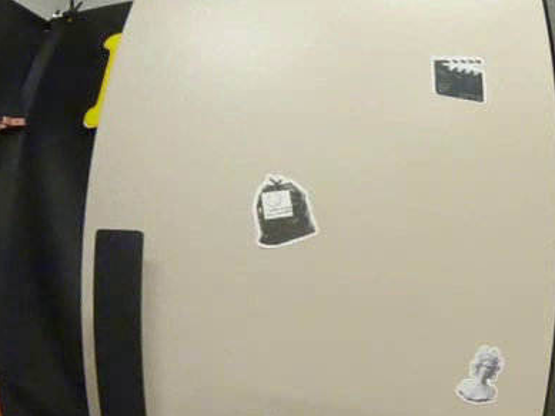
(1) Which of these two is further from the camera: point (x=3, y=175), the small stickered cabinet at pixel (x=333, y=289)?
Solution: Point (x=3, y=175)
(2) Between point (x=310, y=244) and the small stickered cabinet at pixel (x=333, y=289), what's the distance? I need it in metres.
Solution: ~0.040 m
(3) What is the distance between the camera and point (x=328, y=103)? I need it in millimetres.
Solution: ~331 mm
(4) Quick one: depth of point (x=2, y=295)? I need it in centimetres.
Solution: ~97.8 cm
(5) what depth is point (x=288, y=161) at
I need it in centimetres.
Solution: ~32.6 cm
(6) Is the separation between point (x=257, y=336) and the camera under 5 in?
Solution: No
